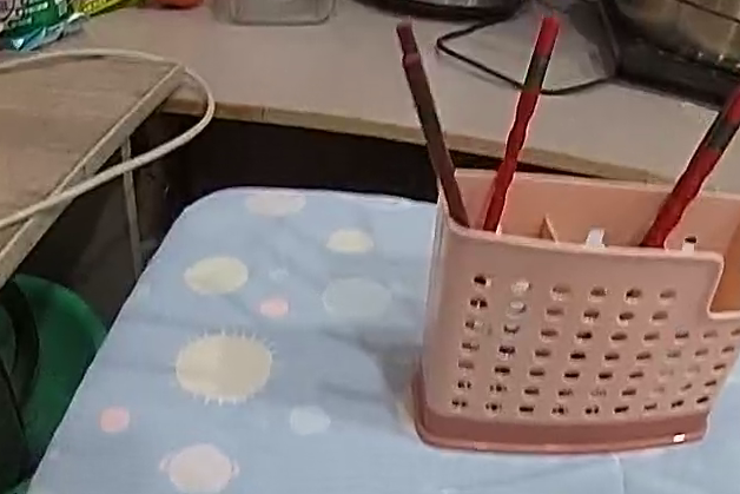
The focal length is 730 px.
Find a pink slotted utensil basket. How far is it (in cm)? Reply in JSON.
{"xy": [566, 336], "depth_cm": 36.9}
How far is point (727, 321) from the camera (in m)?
0.381
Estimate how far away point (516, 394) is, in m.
0.396
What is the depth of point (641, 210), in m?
0.394
